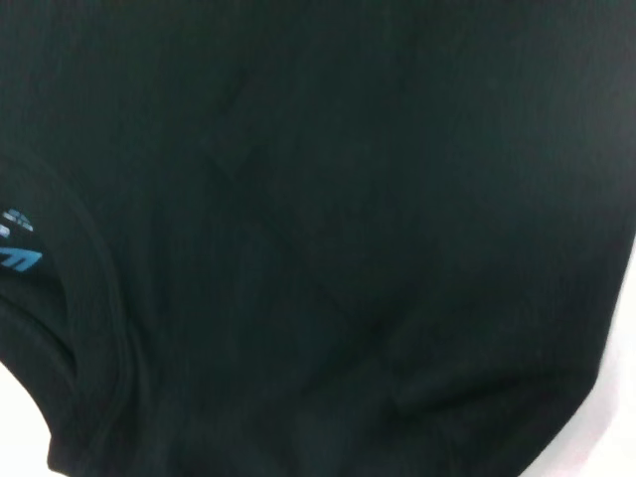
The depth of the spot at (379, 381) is 208 millimetres.
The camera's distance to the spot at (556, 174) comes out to 186 millimetres.
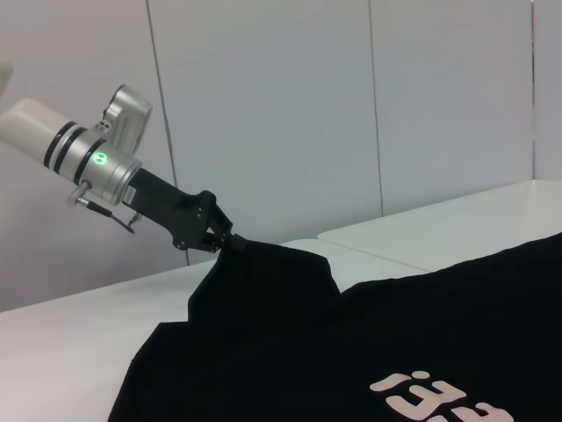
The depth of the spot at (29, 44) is 759 millimetres.
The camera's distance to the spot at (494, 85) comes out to 1107 millimetres.
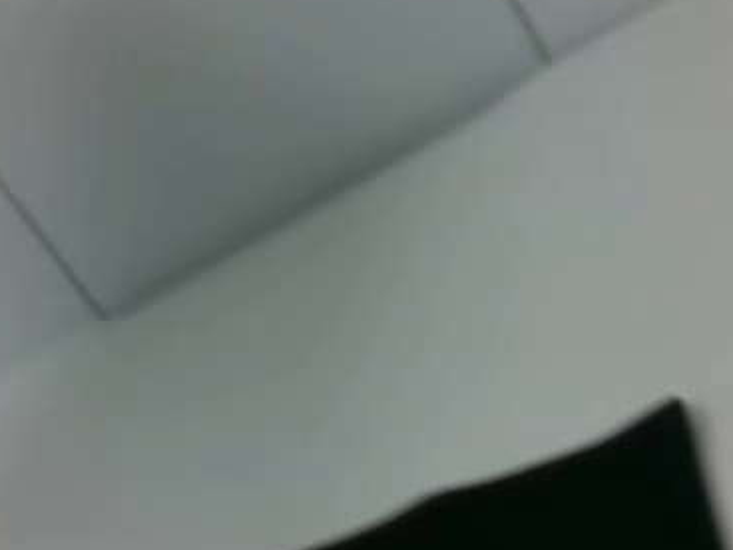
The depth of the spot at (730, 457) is 406 millimetres.
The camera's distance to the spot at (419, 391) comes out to 566 millimetres.
